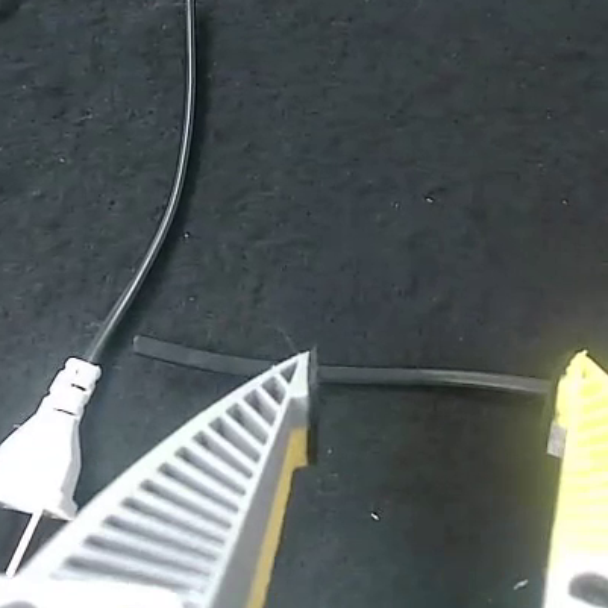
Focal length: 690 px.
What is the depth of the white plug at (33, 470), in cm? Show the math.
Physical size ≈ 2.3 cm
Endpoints: (1, 444), (75, 505)
Apparent size = √((75 - 1)² + (505 - 444)²) = 96 px
Distance = focal length · physical size / apparent size = 690 · 2.3 / 96 = 16.5 cm
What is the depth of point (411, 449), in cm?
18.0
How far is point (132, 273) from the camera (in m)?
0.198
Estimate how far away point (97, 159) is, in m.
0.214
